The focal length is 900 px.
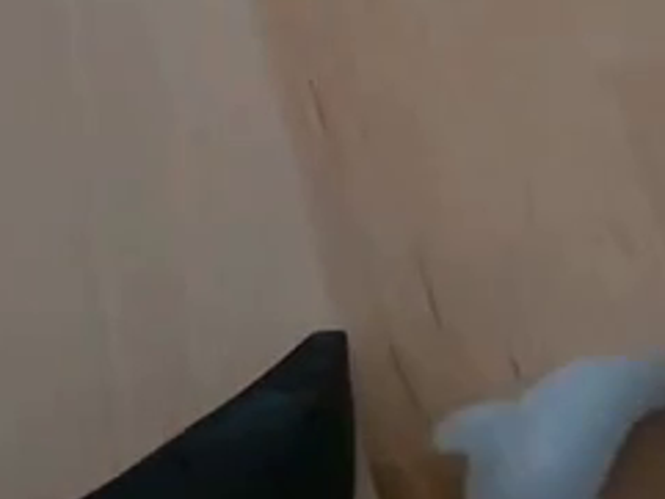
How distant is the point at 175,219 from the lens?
11.5cm

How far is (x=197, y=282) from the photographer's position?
113 millimetres

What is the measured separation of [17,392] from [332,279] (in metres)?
0.038

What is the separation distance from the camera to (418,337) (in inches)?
4.34

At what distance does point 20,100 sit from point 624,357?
0.273 ft

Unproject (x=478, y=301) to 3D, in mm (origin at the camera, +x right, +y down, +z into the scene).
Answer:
(19, 7, 111)

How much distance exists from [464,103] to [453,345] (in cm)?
3.3

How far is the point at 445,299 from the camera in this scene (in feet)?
0.366

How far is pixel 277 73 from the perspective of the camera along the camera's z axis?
0.120m

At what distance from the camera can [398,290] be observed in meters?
0.112

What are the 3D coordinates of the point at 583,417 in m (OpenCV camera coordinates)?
(0.030, 0.020, 0.103)

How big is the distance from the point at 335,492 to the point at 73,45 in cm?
6.8

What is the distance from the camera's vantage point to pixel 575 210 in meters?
0.114

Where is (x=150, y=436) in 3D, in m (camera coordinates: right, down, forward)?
(-0.021, 0.022, 0.108)

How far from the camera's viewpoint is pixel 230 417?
85mm

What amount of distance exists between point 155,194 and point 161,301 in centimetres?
1.4

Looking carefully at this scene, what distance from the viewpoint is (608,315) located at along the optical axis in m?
0.110

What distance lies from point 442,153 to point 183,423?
47 millimetres
